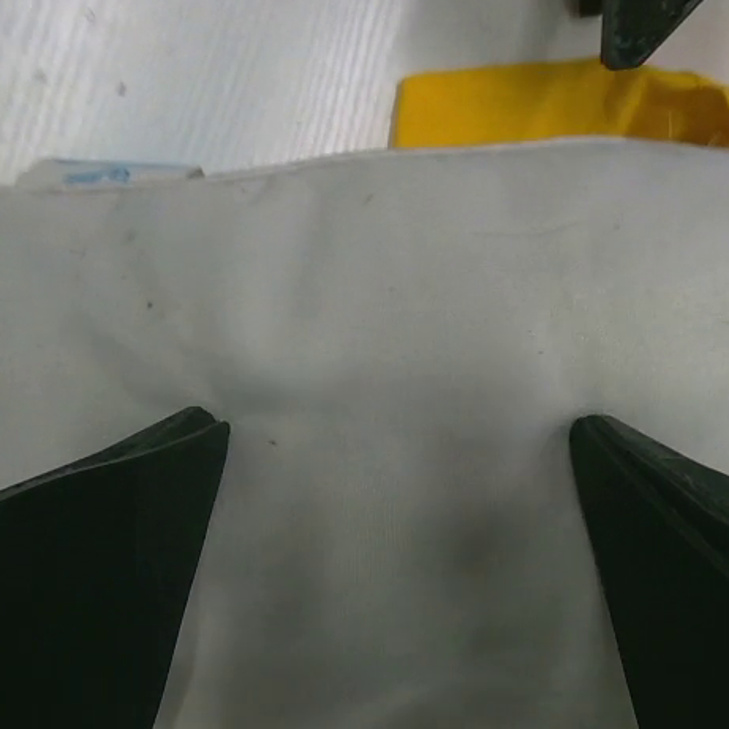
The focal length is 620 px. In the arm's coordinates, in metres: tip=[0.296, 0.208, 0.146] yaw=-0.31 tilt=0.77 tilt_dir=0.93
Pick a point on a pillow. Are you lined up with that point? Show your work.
Pillow: at (411, 302)
Where the gripper would land if lowered straight down: (396, 422)
Offset right in the picture ~ 0.005 m
Offset up in the picture ~ 0.028 m
Picture right, in the arm's axes = (cos(yaw), sin(yaw)) = (cos(-0.31), sin(-0.31)) = (0.952, -0.305)
Picture up, in the arm's axes = (-sin(yaw), cos(yaw)) = (0.305, 0.952)
Move = offset right * picture right + offset up * picture up = 0.005 * (0.952, -0.305) + 0.028 * (0.305, 0.952) = (0.013, 0.025) m
Goal = tip + move = (0.296, 0.208) + (0.013, 0.025) = (0.309, 0.233) m
Length of the move = sqrt(0.013**2 + 0.025**2) = 0.028 m
Lined up (within 0.02 m)? 0.028 >= 0.02, so no
